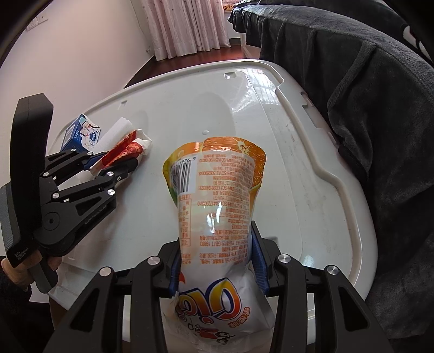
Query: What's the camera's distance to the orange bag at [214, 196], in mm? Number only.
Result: 85
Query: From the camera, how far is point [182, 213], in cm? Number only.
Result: 8.5
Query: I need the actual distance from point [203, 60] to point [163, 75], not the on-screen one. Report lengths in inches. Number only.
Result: 52.5
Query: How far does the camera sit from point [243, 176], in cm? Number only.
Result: 9.4
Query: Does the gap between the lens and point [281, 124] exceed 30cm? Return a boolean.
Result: False
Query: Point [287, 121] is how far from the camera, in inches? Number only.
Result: 7.1
